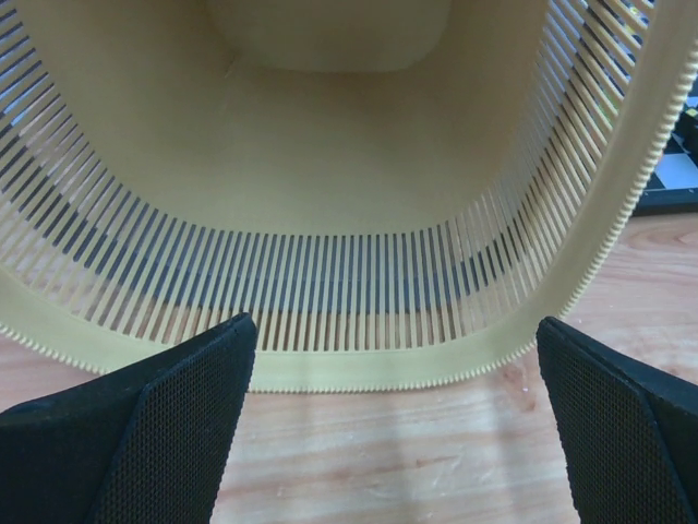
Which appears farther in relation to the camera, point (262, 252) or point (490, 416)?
point (262, 252)

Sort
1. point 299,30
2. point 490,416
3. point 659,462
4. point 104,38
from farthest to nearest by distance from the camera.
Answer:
point 299,30 → point 104,38 → point 490,416 → point 659,462

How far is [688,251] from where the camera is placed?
29.8 cm

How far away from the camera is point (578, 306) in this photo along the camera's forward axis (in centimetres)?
27.4

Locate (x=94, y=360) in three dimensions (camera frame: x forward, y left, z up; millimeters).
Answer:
(234, 120, -47)

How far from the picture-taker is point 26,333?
0.217m

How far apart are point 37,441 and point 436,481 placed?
19.0cm

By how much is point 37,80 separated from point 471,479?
0.892ft

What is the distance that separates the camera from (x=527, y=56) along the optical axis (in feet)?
0.729

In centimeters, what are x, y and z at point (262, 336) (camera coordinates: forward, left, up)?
(25.9, 4.6, -4.0)

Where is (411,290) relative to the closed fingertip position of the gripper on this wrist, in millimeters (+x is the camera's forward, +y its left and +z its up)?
(125, -22, 3)

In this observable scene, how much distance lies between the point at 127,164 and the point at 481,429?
24.3cm

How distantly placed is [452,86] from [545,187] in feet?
0.528

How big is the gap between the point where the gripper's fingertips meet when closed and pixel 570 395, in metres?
0.055

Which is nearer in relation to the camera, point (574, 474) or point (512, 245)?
point (574, 474)

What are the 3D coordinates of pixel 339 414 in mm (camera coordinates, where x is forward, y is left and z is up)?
(239, 4, -77)

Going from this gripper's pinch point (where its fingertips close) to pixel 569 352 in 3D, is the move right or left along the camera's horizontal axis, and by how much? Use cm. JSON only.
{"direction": "right", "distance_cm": 4.4}

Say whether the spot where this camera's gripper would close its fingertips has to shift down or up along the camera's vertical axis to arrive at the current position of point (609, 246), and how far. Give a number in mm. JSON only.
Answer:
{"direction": "up", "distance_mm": 26}

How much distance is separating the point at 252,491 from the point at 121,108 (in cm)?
21.7

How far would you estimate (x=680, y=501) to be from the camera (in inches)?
2.76

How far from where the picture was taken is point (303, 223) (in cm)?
30.8

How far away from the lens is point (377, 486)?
21.7 centimetres

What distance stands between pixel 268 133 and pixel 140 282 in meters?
0.149

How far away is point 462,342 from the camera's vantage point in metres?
0.236

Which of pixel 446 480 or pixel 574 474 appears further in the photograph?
pixel 446 480

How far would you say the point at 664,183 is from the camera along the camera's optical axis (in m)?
0.312

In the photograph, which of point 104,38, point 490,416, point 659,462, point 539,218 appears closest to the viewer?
point 659,462
